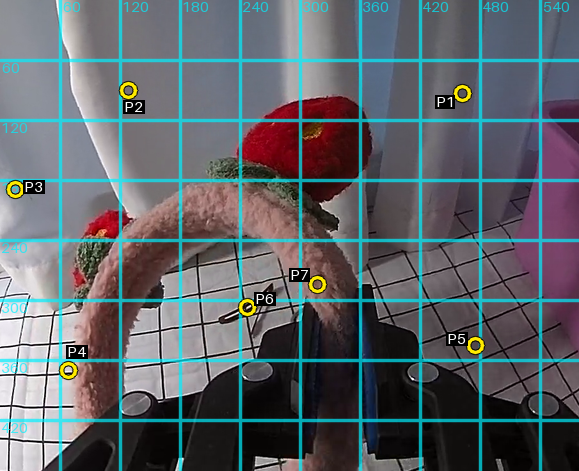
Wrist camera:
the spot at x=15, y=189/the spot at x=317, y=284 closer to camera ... spot at x=317, y=284
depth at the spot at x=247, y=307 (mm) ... 392
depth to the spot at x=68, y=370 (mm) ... 346
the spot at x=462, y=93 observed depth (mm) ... 291
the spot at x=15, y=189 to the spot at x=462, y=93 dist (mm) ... 411
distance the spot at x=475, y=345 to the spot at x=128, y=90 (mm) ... 379
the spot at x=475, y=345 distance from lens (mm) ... 340
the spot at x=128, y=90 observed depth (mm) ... 271
